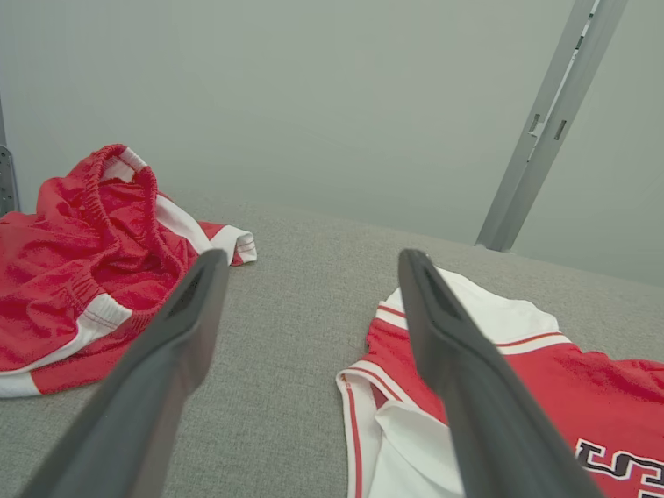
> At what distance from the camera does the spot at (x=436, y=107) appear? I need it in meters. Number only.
0.753
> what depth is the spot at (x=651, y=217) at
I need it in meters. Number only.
0.837
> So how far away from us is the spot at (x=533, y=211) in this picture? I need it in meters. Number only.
0.848
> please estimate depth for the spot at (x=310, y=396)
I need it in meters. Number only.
0.284
